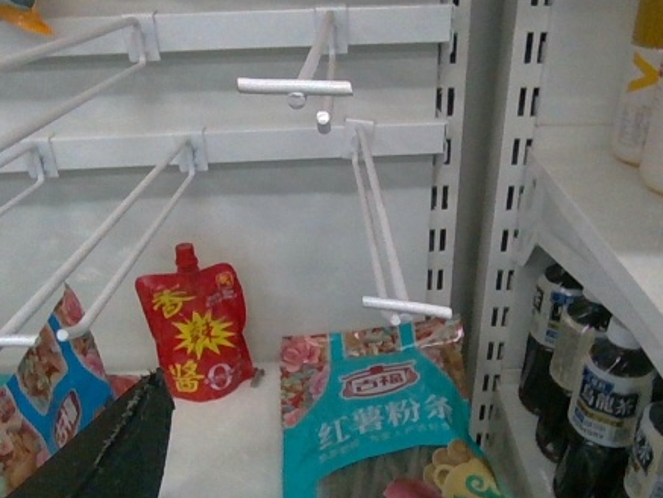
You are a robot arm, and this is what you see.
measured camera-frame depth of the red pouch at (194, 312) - 59.7 cm
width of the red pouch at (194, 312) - 9.3 cm
